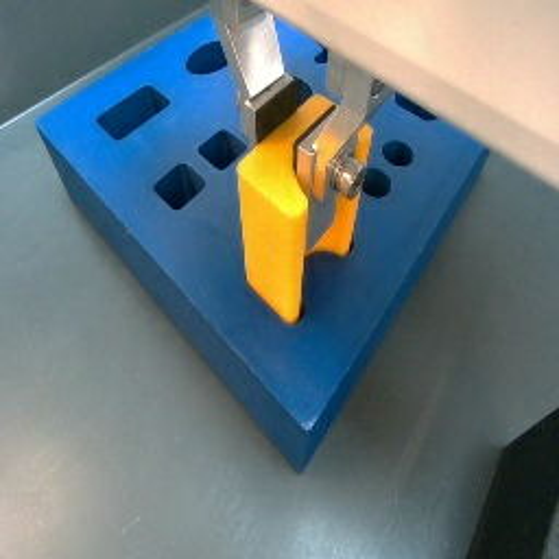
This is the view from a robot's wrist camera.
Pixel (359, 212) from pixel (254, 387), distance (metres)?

0.086 m

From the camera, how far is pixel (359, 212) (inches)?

7.0 in

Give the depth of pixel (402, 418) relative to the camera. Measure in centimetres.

17.8 cm

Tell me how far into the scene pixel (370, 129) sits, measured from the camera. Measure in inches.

5.0 in

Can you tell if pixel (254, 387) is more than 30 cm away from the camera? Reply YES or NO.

NO

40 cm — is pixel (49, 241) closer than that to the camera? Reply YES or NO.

YES

